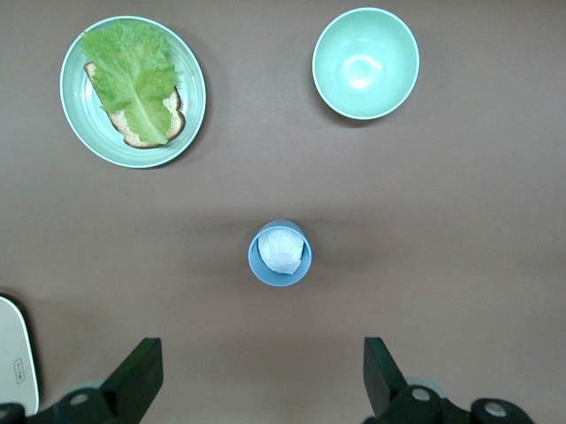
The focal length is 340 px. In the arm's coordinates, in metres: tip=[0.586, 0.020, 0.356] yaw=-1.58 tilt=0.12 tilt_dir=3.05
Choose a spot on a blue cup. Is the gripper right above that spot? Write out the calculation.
Blue cup: pixel (270, 277)
Spot straight below the gripper: (281, 206)
Error right in the image ~ -0.015 m
Error up in the image ~ -0.083 m
Image right, in the arm's axes = (cos(yaw), sin(yaw)) = (cos(-1.58), sin(-1.58)) = (-0.009, -1.000)
Image up, in the arm's axes = (-sin(yaw), cos(yaw)) = (1.000, -0.009)
Move = error right * image right + error up * image up = -0.015 * (-0.009, -1.000) + (-0.083) * (1.000, -0.009) = (-0.083, 0.016) m
Goal = tip + move = (0.586, 0.020) + (-0.083, 0.016) = (0.503, 0.036) m
Length of the move = sqrt((-0.083)**2 + 0.016**2) = 0.085 m
Lined up (within 0.02 m)? 0.085 >= 0.02, so no
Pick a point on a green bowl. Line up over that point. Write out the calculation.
Green bowl: pixel (366, 50)
Spot straight below the gripper: (281, 206)
Error right in the image ~ 0.119 m
Error up in the image ~ 0.215 m
Image right, in the arm's axes = (cos(yaw), sin(yaw)) = (cos(-1.58), sin(-1.58)) = (-0.009, -1.000)
Image up, in the arm's axes = (-sin(yaw), cos(yaw)) = (1.000, -0.009)
Move = error right * image right + error up * image up = 0.119 * (-0.009, -1.000) + 0.215 * (1.000, -0.009) = (0.214, -0.121) m
Goal = tip + move = (0.586, 0.020) + (0.214, -0.121) = (0.800, -0.101) m
Length of the move = sqrt(0.214**2 + (-0.121)**2) = 0.246 m
Lined up already (within 0.02 m)? 0.246 >= 0.02, so no
